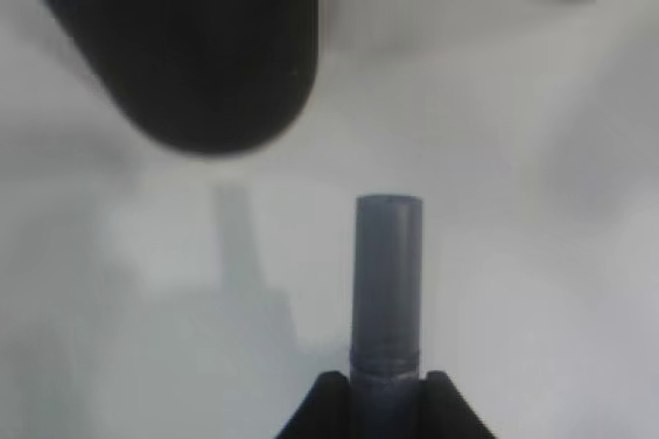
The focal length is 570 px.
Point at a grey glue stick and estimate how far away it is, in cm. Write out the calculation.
Location: (385, 292)
Endpoints: (349, 376), (418, 378)
Size in the image = √((418 - 349)² + (378 - 376)²) = 69 px
True size ≈ 1.3 cm
Depth = focal length · true size / size in the image = 570 · 1.3 / 69 = 10.7 cm
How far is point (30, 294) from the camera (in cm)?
19.5
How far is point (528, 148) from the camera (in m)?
0.220
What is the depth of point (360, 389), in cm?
10.6
